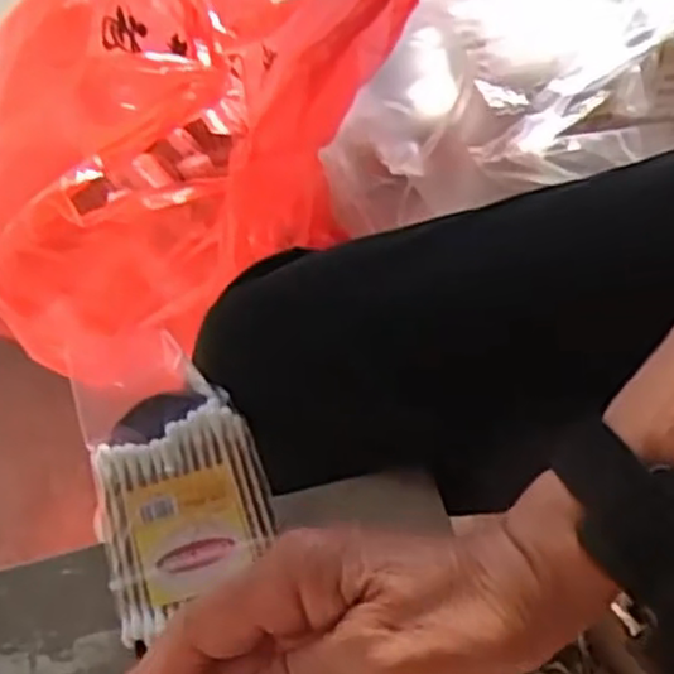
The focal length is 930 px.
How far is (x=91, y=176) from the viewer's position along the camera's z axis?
0.678 m

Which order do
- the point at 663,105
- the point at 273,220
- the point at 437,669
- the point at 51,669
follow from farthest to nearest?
the point at 663,105
the point at 273,220
the point at 51,669
the point at 437,669

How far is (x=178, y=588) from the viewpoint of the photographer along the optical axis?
1.113 feet

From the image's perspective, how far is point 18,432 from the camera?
86.8 centimetres

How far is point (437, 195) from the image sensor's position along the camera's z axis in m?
0.812

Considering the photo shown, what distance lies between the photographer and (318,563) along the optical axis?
278 mm

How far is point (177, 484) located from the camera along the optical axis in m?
0.351

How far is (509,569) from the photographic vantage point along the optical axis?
279 millimetres

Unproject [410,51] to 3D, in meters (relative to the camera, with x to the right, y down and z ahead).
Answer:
(0.068, -0.264, 0.866)

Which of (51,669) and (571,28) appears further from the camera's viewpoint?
(571,28)

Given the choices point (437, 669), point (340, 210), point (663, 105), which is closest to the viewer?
point (437, 669)

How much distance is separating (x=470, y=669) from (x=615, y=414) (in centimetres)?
9.1

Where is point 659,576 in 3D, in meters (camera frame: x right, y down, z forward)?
(0.098, 0.073, 0.281)

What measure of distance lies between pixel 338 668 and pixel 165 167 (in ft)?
2.329

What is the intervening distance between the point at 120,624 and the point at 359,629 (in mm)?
117

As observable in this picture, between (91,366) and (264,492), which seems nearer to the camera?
(264,492)

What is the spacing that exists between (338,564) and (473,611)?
4.2 centimetres

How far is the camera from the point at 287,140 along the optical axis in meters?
0.625

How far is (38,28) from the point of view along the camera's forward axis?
2.465ft

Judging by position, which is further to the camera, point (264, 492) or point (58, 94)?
point (58, 94)

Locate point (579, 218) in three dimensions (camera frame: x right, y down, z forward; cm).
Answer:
(9.2, -4.5, 35.4)

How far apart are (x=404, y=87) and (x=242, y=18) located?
190 mm

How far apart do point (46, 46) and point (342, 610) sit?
1.989 feet
